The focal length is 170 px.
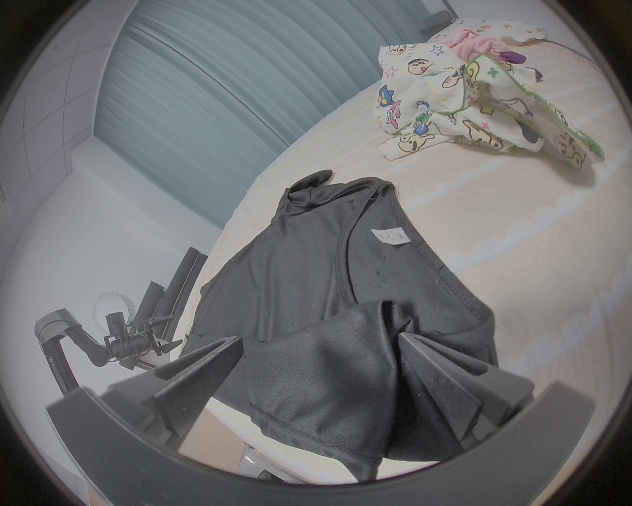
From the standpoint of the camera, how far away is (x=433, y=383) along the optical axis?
0.174 ft

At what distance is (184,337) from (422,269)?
71.3cm

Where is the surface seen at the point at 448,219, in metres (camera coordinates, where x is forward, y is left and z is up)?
(0.122, -0.113, 0.029)

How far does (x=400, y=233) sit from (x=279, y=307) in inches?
6.33

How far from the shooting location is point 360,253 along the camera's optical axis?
0.556ft

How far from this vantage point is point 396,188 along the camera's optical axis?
0.184 meters

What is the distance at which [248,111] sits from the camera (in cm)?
116.1

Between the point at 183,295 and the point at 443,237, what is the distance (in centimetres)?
233.3

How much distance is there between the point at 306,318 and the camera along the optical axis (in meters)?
0.167

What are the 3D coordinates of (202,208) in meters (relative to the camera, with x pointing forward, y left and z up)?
(2.061, 1.572, 0.618)

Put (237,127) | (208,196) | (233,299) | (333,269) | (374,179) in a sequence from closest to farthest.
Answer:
(333,269)
(374,179)
(233,299)
(237,127)
(208,196)

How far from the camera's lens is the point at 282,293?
8.48 inches

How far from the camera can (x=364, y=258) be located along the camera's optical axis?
163 millimetres

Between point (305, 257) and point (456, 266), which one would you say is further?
point (305, 257)

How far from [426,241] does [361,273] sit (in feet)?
0.213

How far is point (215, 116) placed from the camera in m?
1.171

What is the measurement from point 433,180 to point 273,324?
24.6cm

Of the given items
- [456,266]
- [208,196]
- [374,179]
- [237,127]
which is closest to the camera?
[456,266]

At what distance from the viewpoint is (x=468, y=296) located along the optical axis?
8.5cm

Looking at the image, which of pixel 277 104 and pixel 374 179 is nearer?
pixel 374 179

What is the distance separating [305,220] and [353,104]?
79.4 centimetres

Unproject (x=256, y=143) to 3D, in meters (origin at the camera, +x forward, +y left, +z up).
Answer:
(1.398, 0.559, 1.035)

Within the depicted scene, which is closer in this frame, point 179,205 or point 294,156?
point 294,156
